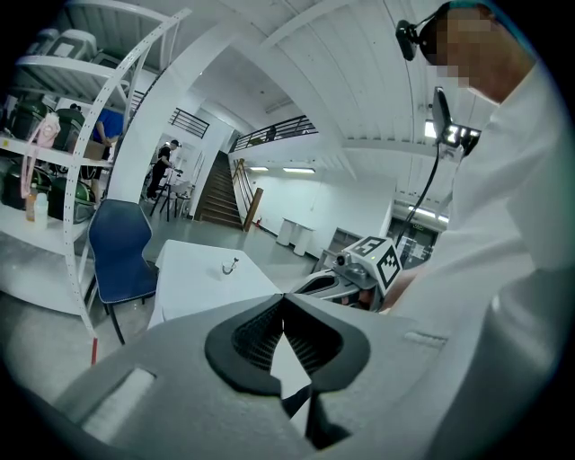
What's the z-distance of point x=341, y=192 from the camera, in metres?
Looks like 3.53 m.
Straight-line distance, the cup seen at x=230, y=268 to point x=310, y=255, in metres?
About 3.34 m, straight-line.
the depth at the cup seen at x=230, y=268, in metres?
0.67 m or so.
